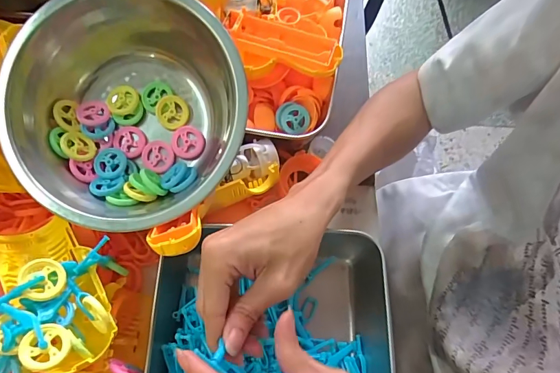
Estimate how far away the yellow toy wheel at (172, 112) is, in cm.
35.8
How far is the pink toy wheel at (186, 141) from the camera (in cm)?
36.1
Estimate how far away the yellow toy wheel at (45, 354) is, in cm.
25.0
